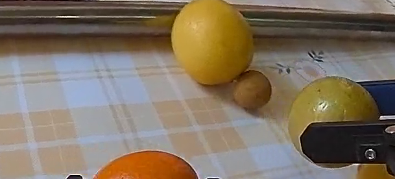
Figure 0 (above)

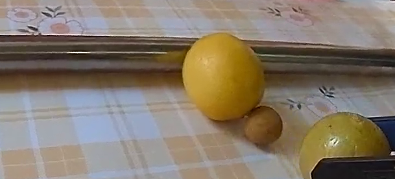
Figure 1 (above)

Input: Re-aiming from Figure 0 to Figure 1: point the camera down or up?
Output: up
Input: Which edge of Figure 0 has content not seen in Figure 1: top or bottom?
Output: bottom
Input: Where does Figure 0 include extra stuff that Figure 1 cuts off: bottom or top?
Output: bottom
